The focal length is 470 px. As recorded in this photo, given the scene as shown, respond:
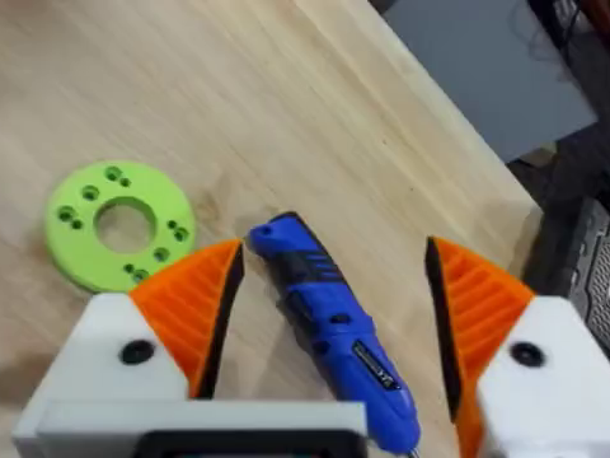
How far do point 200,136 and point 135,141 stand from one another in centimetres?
4.9

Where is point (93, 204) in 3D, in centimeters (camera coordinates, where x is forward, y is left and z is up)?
(29.4, 13.1, 1.6)

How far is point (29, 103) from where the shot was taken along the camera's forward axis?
0.309 m

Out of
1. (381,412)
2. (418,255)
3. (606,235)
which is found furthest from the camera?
(606,235)

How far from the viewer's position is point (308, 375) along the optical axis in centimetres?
36.1

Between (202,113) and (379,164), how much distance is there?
0.572 ft

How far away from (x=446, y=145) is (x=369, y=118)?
105 millimetres

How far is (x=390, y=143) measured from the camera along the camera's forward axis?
46.2 cm

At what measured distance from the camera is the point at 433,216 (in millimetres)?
469

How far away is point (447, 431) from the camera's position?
1.363 feet

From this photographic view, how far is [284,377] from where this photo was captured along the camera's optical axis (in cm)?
35.1

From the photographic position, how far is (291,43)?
0.429 m

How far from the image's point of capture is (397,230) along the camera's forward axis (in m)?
0.439

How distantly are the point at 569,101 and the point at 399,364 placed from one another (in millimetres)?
1154

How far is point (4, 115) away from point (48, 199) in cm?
6.0

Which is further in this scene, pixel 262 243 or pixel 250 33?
pixel 250 33

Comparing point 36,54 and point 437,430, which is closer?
point 36,54

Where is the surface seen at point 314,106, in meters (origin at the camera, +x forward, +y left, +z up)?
(0.425, -0.009, 0.113)

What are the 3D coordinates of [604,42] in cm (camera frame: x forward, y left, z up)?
(108.3, -71.9, 44.8)

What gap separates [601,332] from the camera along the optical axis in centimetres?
45.8

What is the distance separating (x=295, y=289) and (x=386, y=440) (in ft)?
0.423

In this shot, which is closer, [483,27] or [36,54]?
[36,54]

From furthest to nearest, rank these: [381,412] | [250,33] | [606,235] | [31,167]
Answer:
[606,235] > [250,33] > [381,412] > [31,167]
